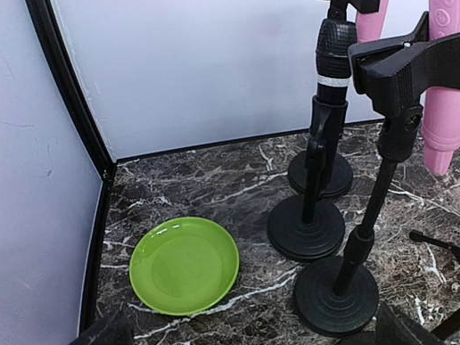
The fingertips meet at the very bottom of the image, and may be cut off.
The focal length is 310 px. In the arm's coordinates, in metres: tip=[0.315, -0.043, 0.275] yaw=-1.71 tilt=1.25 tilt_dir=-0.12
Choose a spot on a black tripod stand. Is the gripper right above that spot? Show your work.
Black tripod stand: at (305, 226)
Spot straight below the gripper: below the image
Error right in the image ≈ 0.063 m
Error up in the image ≈ 0.217 m
Image right, in the arm's axes = (cos(yaw), sin(yaw)) = (cos(-1.71), sin(-1.71)) = (-0.139, -0.990)
Image up, in the arm's axes = (-sin(yaw), cos(yaw)) = (0.990, -0.139)
Move = error right · image right + error up · image up = 0.063 · (-0.139, -0.990) + 0.217 · (0.990, -0.139) = (0.206, -0.093) m
New position = tip + move = (0.315, -0.043) + (0.206, -0.093) = (0.521, -0.136) m
Distance to move = √(0.206² + (-0.093)²) = 0.226 m
Lined up (within 0.02 m)? 0.226 ≥ 0.02, so no
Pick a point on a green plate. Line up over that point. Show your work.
Green plate: at (184, 262)
Spot straight below the gripper: below the image
Error right in the image ≈ -0.104 m
Error up in the image ≈ 0.176 m
Image right, in the arm's axes = (cos(yaw), sin(yaw)) = (cos(-1.71), sin(-1.71)) = (-0.139, -0.990)
Image up, in the arm's axes = (-sin(yaw), cos(yaw)) = (0.990, -0.139)
Move = error right · image right + error up · image up = -0.104 · (-0.139, -0.990) + 0.176 · (0.990, -0.139) = (0.189, 0.078) m
New position = tip + move = (0.315, -0.043) + (0.189, 0.078) = (0.504, 0.035) m
Distance to move = √(0.189² + 0.078²) = 0.204 m
Lined up to begin with (within 0.02 m)? 0.204 ≥ 0.02, so no
